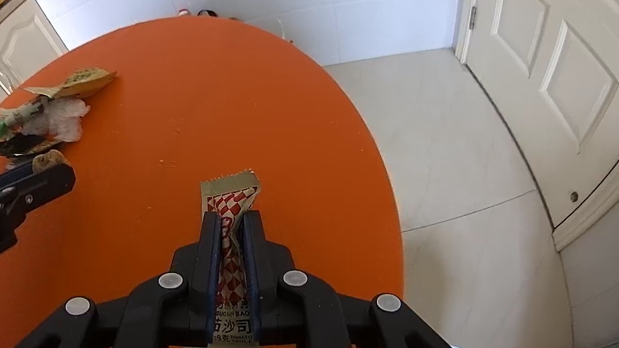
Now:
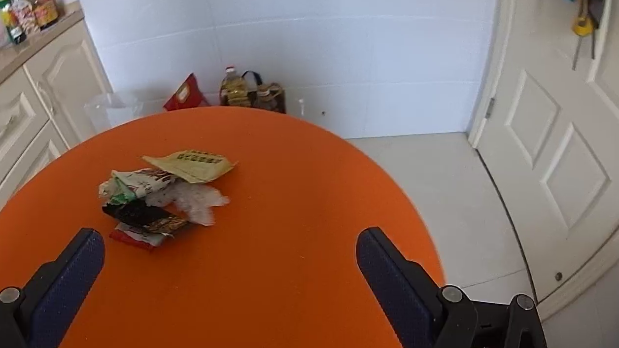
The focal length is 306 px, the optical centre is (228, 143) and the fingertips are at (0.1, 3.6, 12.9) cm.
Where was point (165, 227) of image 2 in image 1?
[32, 151]
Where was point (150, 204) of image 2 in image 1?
[27, 133]
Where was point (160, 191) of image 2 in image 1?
[34, 116]
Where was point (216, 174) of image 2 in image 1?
[86, 86]
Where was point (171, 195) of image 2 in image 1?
[45, 119]
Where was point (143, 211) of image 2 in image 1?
[20, 141]
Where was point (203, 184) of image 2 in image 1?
[68, 97]
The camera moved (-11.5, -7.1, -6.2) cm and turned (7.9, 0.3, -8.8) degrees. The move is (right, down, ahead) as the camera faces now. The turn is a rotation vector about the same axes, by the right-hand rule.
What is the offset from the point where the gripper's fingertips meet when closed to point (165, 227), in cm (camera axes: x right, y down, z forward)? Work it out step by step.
Same point in image 1: (32, 151)
Lens distortion: too large to triangulate
Estimated depth ≈ 29.4 cm
Right of the camera ≈ -6.3 cm
Down from the camera ≈ 8.4 cm
From the fingertips = (right, down, depth) − fingertips = (-6.3, 8.4, 29.4) − (0.1, 3.6, 12.9) = (-6.4, 4.8, 16.5) cm
Would the fingertips close on that exact spot? no
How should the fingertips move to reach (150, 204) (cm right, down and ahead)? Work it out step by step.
Same point in image 1: (27, 133)
Lens distortion: too large to triangulate
Estimated depth ≈ 31.9 cm
Right of the camera ≈ -8.4 cm
Down from the camera ≈ 6.7 cm
From the fingertips = (right, down, depth) − fingertips = (-8.4, 6.7, 31.9) − (0.1, 3.6, 12.9) = (-8.5, 3.1, 19.0) cm
Would the fingertips close on that exact spot? no
